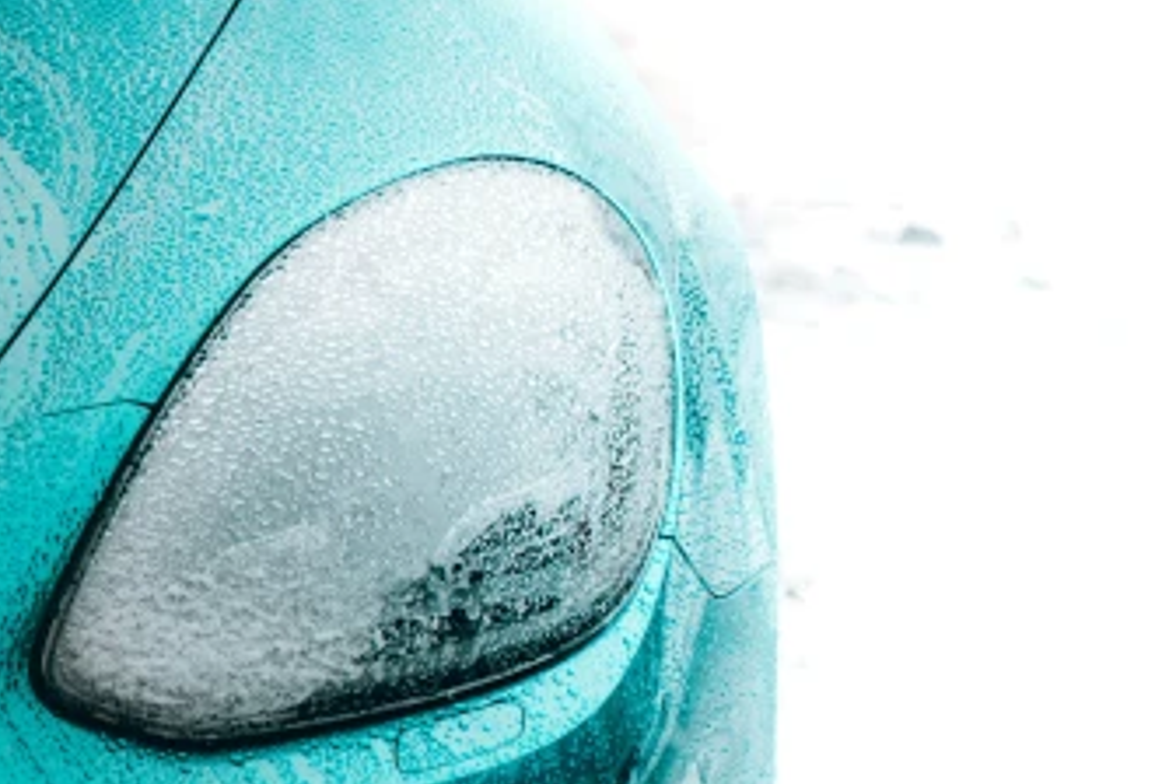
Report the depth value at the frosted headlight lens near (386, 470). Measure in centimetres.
241 cm
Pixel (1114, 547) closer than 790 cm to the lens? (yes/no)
Yes
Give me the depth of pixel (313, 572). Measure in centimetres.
234 cm
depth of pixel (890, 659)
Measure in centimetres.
423 cm
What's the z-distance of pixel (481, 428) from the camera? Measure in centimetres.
245 cm
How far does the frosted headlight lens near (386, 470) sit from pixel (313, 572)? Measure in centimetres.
10 cm
